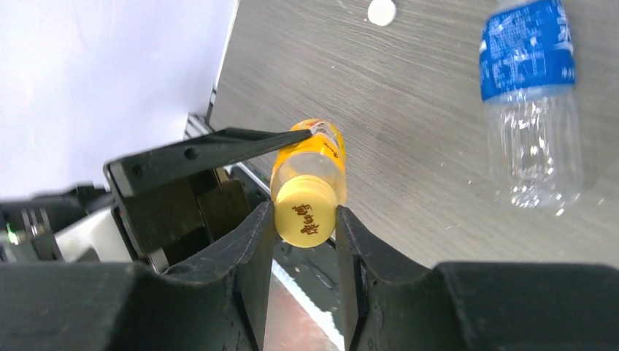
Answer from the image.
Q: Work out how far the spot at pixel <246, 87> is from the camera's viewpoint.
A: 58.4 centimetres
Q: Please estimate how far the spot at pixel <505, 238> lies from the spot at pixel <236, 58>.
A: 52.3 centimetres
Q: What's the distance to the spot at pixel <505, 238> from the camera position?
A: 31.6 centimetres
